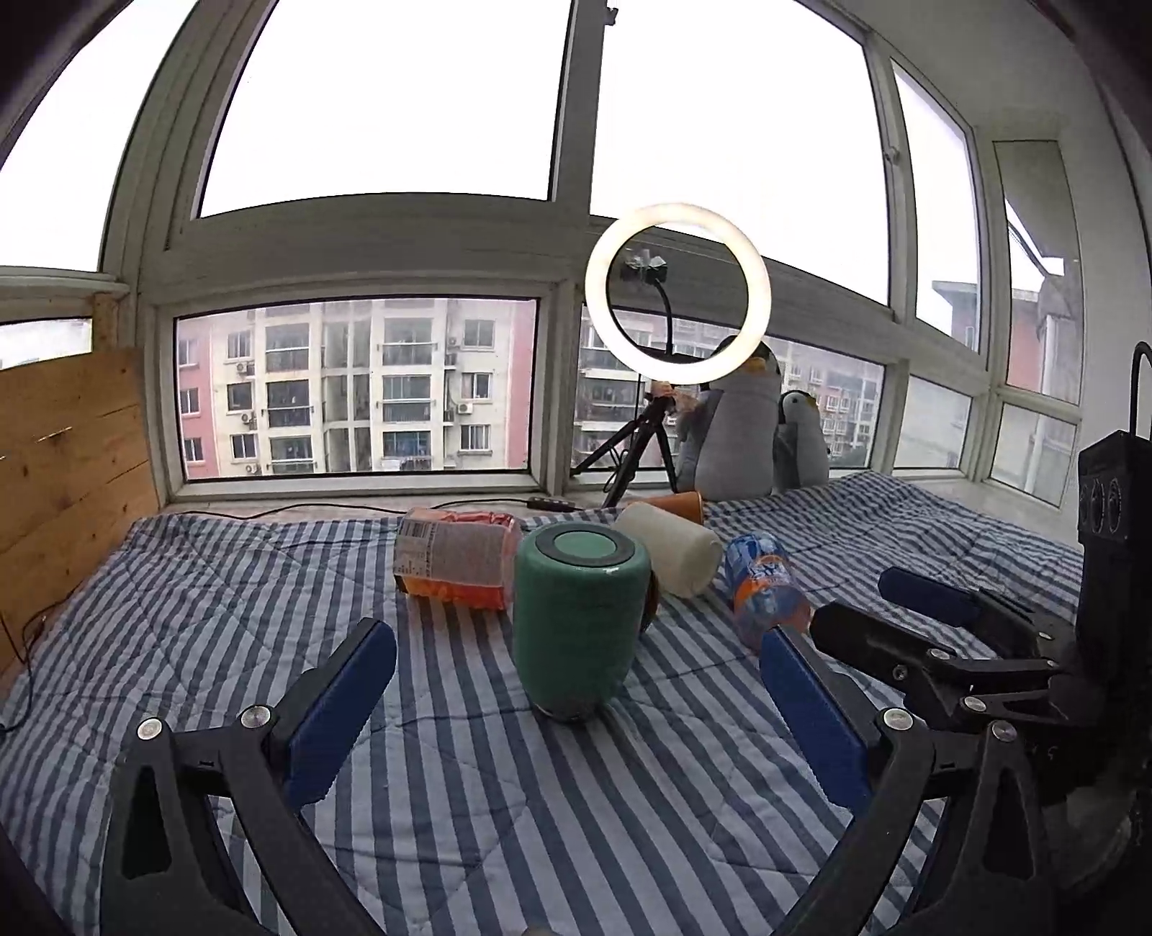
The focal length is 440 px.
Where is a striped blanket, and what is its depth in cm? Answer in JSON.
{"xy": [505, 790], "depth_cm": 20.2}
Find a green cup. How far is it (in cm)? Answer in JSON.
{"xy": [576, 620], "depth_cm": 22.2}
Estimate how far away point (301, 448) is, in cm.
62.0
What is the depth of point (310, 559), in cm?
40.8
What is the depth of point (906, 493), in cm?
68.0
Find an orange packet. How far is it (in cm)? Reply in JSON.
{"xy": [456, 555], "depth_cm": 34.1}
